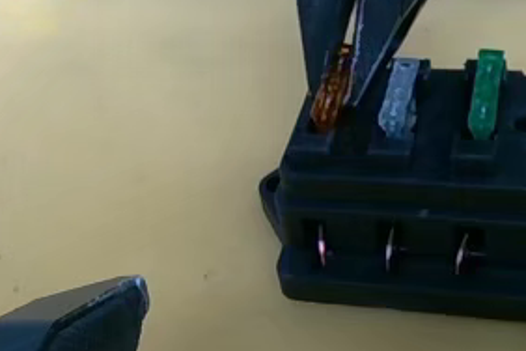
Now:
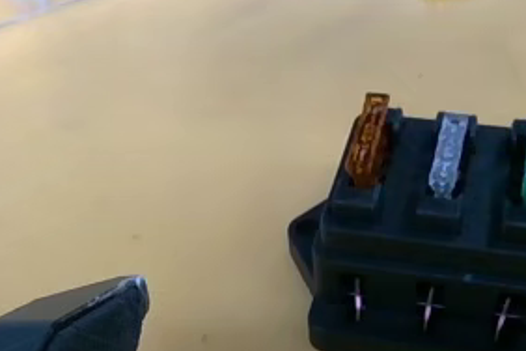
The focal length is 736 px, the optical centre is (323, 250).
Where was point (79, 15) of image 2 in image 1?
out of view
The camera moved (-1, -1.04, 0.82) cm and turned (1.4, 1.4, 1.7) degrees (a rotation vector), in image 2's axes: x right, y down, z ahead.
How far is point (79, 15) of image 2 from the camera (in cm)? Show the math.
In image 1: out of view, so can't triangulate
Depth: about 23.8 cm
